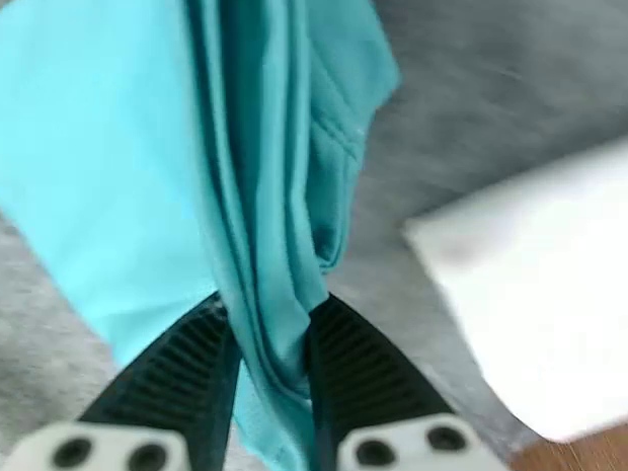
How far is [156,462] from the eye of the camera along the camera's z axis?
0.074m

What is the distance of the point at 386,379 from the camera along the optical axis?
0.094 metres

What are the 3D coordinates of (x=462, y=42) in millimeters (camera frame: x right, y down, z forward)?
(53, -69, 166)

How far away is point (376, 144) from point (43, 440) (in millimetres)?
151

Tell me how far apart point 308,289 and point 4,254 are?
0.169m

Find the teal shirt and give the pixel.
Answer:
(99, 164)

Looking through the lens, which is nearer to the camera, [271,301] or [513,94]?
[271,301]

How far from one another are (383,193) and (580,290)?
92 millimetres

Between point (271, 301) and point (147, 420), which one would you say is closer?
point (147, 420)

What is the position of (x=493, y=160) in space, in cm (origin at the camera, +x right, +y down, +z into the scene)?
(7.3, -3.1, 19.0)

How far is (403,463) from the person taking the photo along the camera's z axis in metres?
0.074

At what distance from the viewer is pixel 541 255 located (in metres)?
0.190

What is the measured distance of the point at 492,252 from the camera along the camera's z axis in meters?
0.192

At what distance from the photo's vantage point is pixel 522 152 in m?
0.186

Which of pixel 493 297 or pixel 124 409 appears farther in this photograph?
pixel 493 297

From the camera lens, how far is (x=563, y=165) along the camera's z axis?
0.589 feet

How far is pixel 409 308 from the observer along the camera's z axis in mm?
235
